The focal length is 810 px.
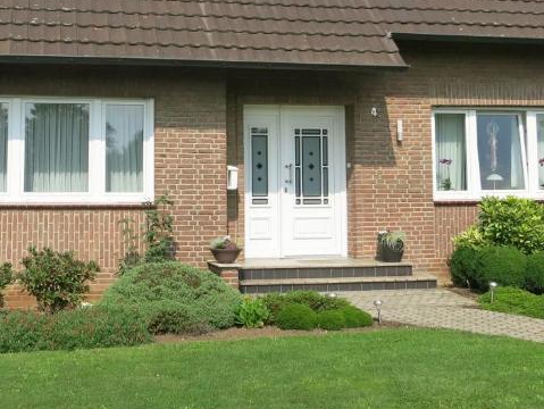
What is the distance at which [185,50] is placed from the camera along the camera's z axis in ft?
35.0

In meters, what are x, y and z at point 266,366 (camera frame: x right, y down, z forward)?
(-0.06, 1.42, 7.40)

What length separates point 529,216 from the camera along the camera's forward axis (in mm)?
12113

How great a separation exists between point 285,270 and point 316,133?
239cm

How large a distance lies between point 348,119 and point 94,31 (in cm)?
414

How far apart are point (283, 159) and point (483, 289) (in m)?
3.34

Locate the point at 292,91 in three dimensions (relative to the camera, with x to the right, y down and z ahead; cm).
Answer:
(29, -166, 1187)

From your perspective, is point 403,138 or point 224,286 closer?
point 224,286

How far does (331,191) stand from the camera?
1251 centimetres

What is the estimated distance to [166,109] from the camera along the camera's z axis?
36.0 ft

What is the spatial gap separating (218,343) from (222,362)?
82 cm

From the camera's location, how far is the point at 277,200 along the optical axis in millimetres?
12306

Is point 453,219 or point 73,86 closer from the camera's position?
point 73,86

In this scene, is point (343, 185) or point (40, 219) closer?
point (40, 219)

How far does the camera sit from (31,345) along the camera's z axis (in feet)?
26.5

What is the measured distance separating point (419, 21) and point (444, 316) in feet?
15.5

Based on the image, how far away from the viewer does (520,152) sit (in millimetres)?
13394

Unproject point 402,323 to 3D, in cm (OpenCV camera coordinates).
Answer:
(145, 131, 948)

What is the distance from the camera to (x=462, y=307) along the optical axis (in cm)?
1054

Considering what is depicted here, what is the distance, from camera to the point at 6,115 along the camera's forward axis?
10.6m

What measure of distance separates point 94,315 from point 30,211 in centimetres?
244
